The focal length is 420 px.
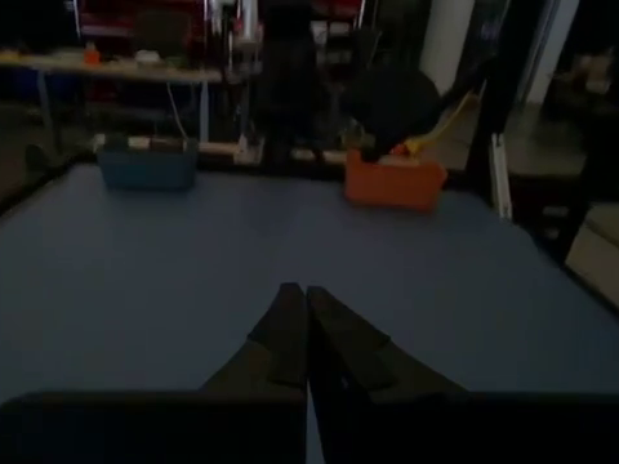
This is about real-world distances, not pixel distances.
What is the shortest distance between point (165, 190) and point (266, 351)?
0.615m

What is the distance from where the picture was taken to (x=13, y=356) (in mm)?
308

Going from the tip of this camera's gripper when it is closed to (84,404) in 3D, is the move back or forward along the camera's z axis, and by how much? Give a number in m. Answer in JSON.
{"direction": "back", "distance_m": 0.076}

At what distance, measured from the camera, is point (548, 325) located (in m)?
0.435

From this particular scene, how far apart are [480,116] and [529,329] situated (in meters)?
0.434

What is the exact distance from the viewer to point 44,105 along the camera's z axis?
2.878 metres

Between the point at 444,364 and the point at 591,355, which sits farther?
the point at 591,355

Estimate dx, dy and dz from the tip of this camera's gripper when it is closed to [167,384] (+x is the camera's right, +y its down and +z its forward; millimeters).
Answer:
(-108, 95, 195)

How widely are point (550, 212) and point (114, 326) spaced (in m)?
0.771

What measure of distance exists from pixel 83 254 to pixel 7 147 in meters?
3.352

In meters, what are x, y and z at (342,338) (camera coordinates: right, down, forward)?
(0.006, 0.019, 0.077)

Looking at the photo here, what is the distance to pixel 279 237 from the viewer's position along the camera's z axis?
54.3 centimetres

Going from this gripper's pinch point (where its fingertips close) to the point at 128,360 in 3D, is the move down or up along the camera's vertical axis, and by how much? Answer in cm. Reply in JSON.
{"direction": "down", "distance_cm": 8.3}

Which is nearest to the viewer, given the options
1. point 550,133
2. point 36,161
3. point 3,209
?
point 3,209

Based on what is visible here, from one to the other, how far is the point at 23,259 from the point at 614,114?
921 mm

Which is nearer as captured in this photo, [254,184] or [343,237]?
[343,237]

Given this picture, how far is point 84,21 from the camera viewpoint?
326.5 cm

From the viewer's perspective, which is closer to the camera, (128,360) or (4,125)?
(128,360)

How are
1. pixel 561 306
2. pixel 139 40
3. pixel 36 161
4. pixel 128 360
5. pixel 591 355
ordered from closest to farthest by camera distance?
pixel 128 360, pixel 591 355, pixel 561 306, pixel 36 161, pixel 139 40

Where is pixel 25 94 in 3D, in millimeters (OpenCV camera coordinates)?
(-2512, -1216, 3466)

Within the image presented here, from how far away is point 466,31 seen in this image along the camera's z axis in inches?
178.20

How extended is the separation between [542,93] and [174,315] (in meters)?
5.778

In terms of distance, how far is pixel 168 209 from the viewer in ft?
1.919

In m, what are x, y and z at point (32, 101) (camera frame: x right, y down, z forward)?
(-2.470, -1.171, 3.510)

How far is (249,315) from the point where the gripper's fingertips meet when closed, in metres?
0.295

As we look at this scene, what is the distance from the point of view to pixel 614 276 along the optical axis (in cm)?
240.4

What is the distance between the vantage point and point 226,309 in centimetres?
39.5
